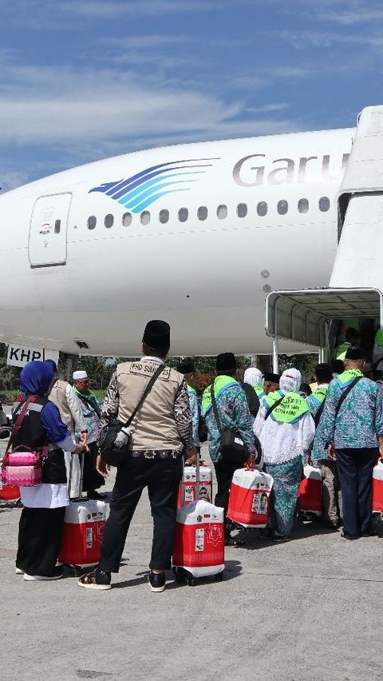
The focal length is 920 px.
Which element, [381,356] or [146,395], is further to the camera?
[381,356]

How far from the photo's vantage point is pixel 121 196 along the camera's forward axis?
16938 mm

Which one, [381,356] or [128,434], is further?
[381,356]

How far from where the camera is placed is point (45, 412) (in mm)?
7082

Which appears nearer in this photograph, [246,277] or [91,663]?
[91,663]

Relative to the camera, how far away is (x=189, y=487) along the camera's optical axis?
390 inches

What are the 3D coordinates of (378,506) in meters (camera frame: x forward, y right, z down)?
(8.91, 1.81, 1.60)

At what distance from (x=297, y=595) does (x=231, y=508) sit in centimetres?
201

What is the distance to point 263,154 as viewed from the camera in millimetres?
16125

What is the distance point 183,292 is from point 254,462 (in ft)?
28.5

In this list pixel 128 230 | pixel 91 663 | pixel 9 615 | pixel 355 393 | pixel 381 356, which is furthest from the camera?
pixel 128 230

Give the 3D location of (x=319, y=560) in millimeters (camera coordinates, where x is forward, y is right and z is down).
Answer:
(7703, 1069, 1836)

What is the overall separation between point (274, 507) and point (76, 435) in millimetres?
2892

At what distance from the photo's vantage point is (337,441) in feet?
28.7

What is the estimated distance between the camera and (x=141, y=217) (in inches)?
659

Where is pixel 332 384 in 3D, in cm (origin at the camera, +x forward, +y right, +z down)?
(894, 136, 43)

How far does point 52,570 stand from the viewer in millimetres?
7086

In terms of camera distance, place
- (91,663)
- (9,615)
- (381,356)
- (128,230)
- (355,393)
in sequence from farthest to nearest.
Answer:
(128,230)
(381,356)
(355,393)
(9,615)
(91,663)

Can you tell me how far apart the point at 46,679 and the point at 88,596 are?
183cm

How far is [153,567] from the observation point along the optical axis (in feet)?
22.1

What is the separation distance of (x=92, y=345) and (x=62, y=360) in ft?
3.76

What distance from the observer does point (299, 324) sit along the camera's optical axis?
562 inches

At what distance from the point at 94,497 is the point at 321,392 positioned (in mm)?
3310
